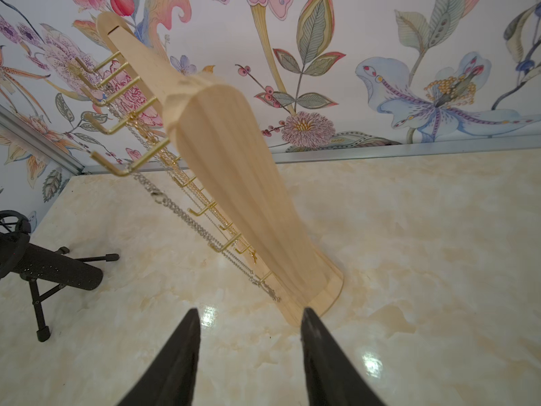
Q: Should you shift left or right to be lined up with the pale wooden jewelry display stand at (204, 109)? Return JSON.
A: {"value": "left"}
